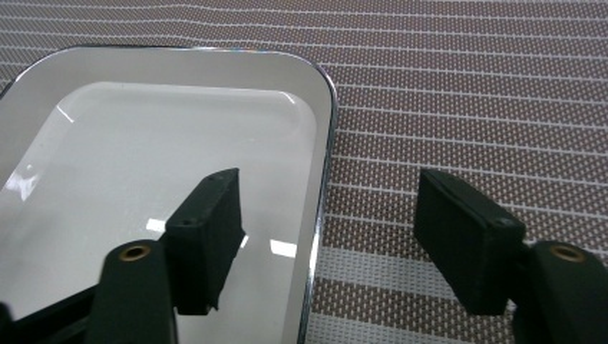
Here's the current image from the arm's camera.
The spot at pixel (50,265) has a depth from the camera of 12.0 cm.
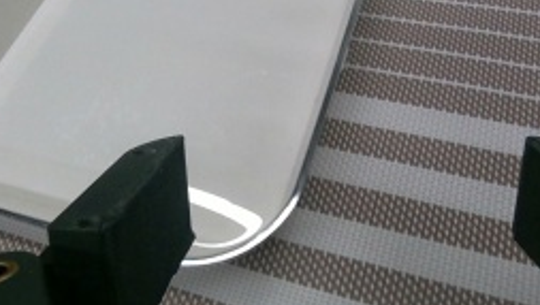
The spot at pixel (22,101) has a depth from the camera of 19.1 cm.
